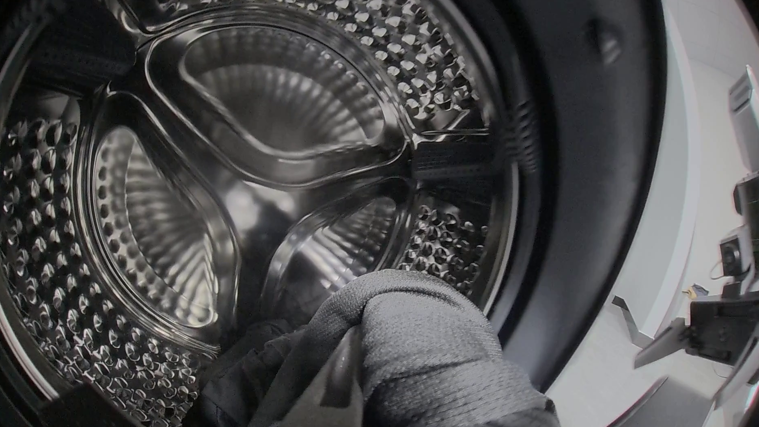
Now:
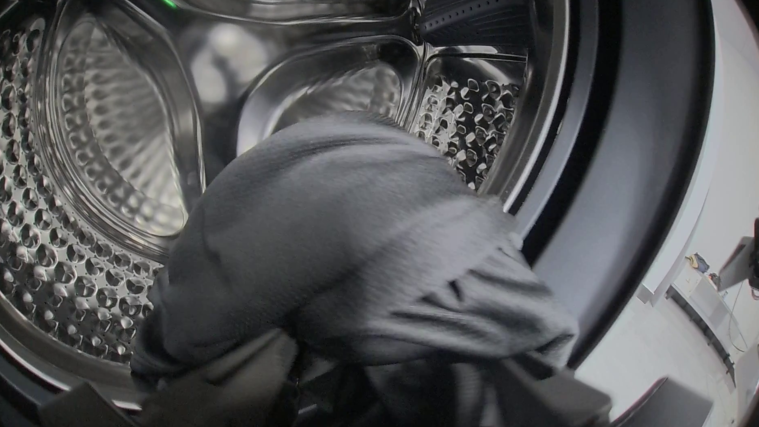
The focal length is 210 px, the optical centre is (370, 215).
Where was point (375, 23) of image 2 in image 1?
[377, 168]
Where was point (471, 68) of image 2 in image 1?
[450, 203]
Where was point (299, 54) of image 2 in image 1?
[321, 205]
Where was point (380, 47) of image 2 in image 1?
[381, 186]
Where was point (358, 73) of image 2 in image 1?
[364, 208]
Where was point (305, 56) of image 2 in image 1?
[325, 206]
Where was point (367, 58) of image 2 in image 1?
[371, 196]
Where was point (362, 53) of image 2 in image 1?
[367, 193]
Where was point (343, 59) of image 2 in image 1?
[352, 200]
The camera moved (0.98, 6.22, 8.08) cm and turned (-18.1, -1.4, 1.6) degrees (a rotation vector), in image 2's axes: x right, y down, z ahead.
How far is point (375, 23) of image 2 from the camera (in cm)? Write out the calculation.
In image 1: (377, 168)
Lens distortion: too large to triangulate
Depth by eye: about 19.8 cm
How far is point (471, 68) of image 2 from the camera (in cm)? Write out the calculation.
In image 1: (450, 203)
Lens distortion: too large to triangulate
Depth by eye: about 20.4 cm
